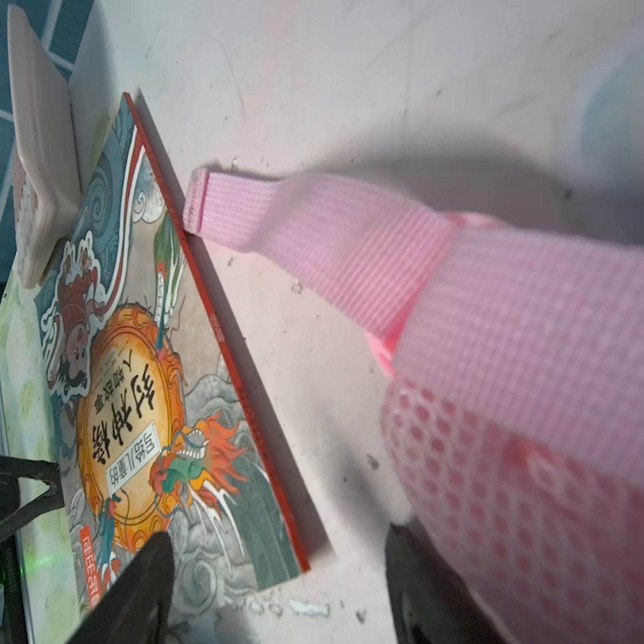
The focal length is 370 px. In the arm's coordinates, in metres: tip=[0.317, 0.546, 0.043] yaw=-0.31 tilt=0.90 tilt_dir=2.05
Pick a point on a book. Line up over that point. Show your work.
Book: pixel (162, 458)
Where the gripper would land: (328, 520)
Gap right in the image ≈ -0.088 m
Gap up in the image ≈ 0.008 m
Image right, in the arm's axes = (cos(yaw), sin(yaw)) = (cos(-0.31), sin(-0.31)) = (0.952, -0.305)
Image up, in the arm's axes = (-sin(yaw), cos(yaw)) = (0.305, 0.952)
Move = gap right × image right + gap up × image up = -0.088 × (0.952, -0.305) + 0.008 × (0.305, 0.952) = (-0.081, 0.034) m
Goal = tip + move = (0.317, 0.546) + (-0.081, 0.034) = (0.236, 0.580) m
Distance to move = √((-0.081)² + 0.034²) = 0.088 m
Lined up already (within 0.02 m)? 0.088 ≥ 0.02, so no
